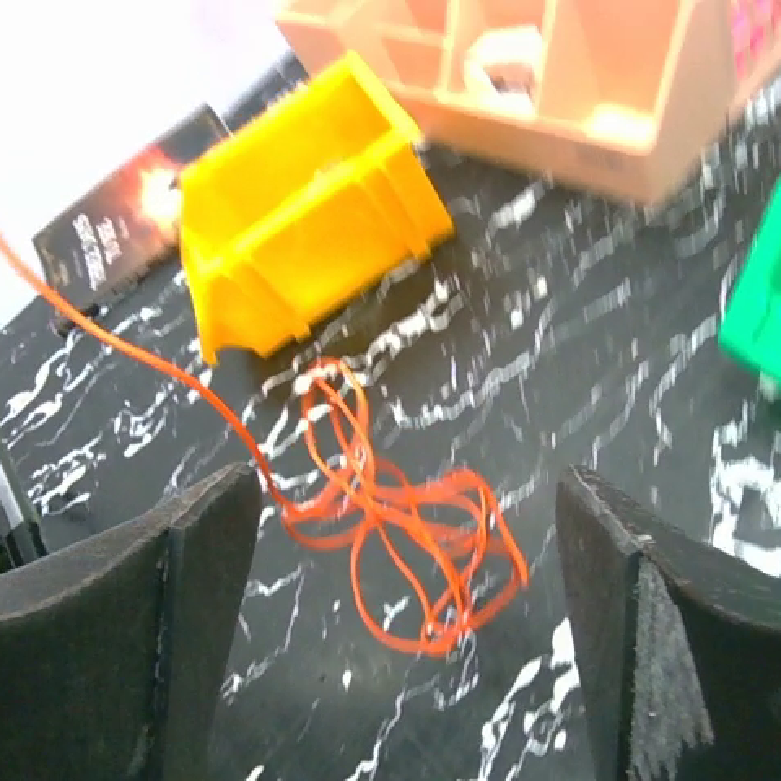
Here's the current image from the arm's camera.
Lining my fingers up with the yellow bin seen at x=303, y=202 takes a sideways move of 6.2 centimetres left.
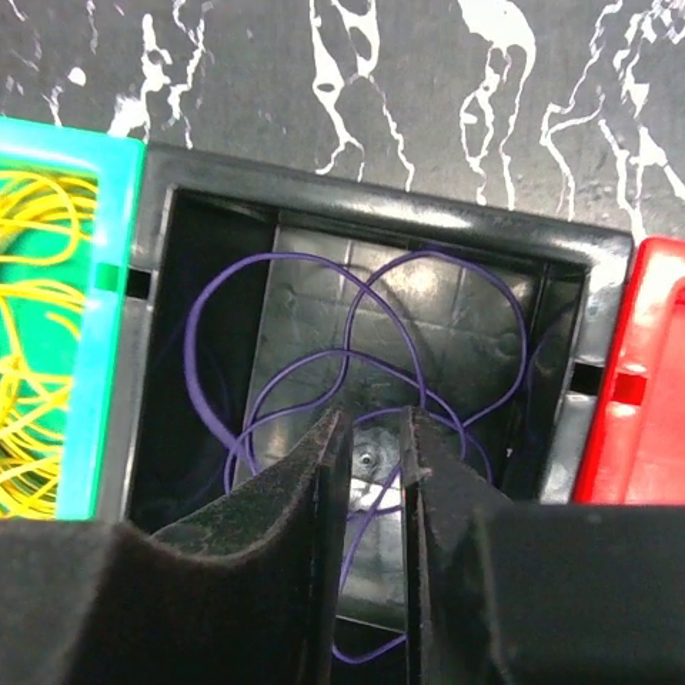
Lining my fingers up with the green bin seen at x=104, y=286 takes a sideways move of 6.8 centimetres left.
